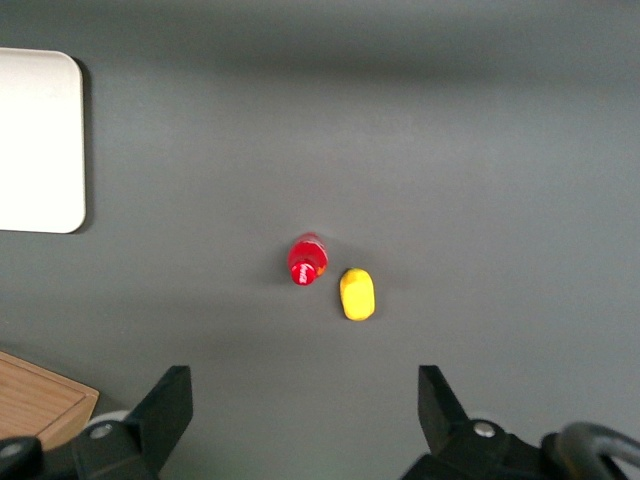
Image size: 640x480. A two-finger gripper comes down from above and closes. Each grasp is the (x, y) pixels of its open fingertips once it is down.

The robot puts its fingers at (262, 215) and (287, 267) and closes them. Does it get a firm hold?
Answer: No

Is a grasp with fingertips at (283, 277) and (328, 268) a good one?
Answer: Yes

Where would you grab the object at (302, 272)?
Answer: [[294, 240], [316, 293]]

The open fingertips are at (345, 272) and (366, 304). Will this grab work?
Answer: No

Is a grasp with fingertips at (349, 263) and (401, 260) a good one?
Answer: No

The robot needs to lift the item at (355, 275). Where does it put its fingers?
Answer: [[334, 292], [378, 290]]

